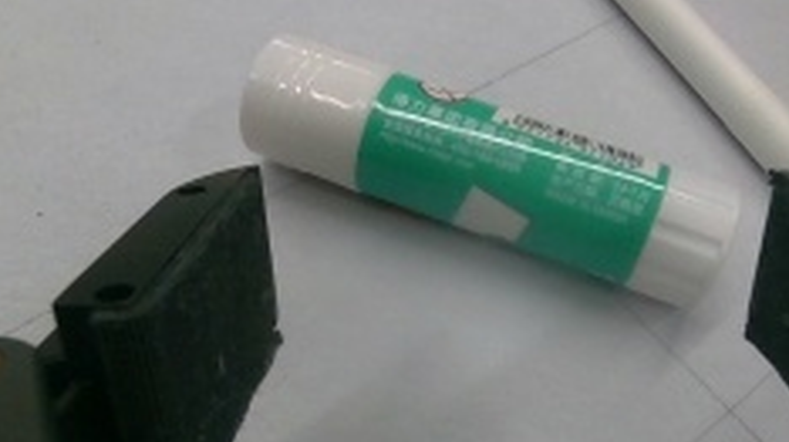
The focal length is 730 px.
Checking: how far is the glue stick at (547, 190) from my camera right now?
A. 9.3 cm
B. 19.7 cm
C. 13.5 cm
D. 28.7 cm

C

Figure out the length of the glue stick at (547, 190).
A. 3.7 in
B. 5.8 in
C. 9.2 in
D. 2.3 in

A

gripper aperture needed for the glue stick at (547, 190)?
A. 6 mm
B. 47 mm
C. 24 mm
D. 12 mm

C

